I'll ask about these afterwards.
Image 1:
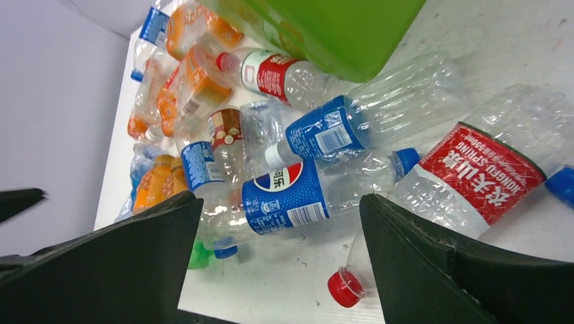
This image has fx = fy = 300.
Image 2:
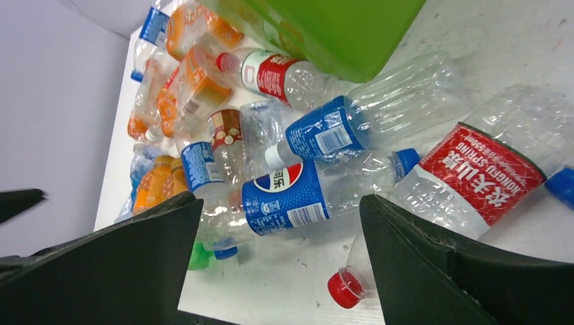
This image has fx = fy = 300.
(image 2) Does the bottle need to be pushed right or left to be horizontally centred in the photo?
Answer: left
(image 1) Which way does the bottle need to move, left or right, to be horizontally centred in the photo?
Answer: left
